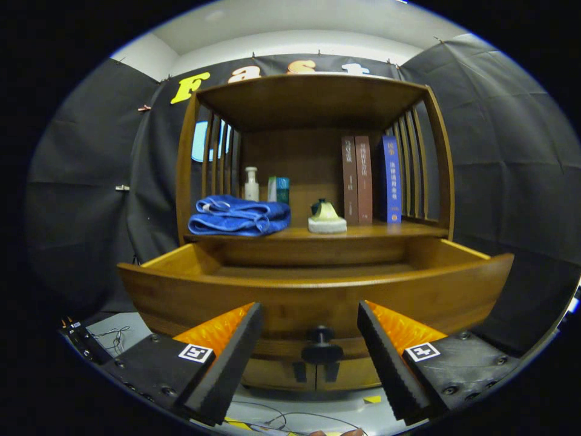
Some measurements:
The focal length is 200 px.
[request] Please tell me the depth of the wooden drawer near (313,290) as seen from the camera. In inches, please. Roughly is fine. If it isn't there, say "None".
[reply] approx. 6 inches
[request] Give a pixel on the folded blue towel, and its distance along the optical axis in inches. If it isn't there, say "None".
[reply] (239,216), 14 inches
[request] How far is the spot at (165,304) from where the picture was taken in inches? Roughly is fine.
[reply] approx. 6 inches
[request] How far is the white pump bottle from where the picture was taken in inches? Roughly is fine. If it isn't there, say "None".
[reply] approx. 22 inches
